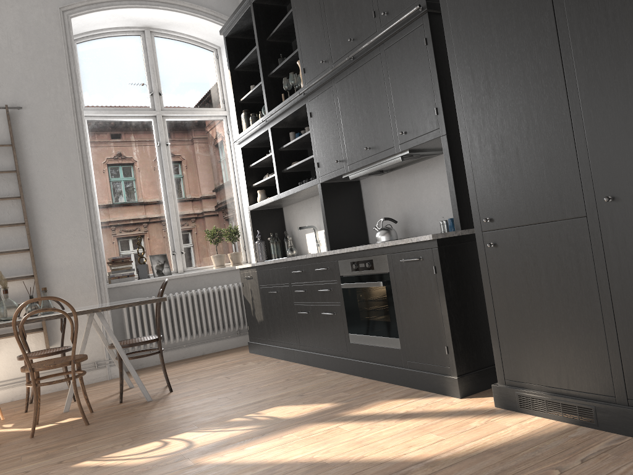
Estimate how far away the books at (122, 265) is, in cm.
601.4
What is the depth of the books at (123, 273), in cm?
601.3
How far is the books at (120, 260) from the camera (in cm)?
601.7
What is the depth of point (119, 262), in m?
6.00
